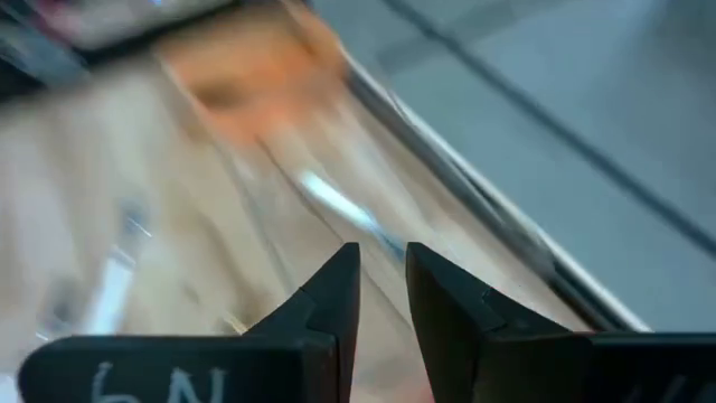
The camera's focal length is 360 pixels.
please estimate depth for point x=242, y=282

34.4cm

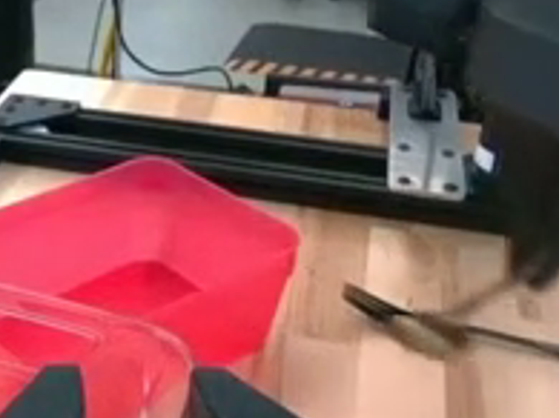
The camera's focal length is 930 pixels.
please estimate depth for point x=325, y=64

315.1cm

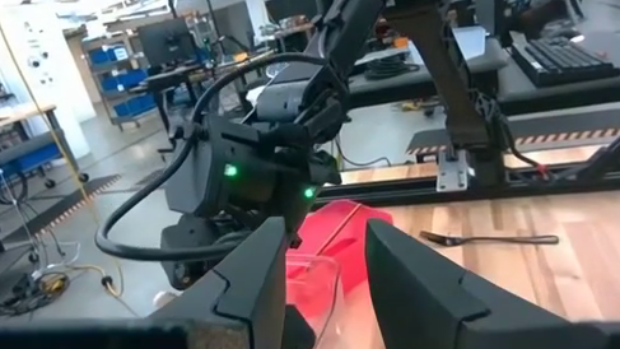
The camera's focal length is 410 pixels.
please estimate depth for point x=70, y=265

276.7cm

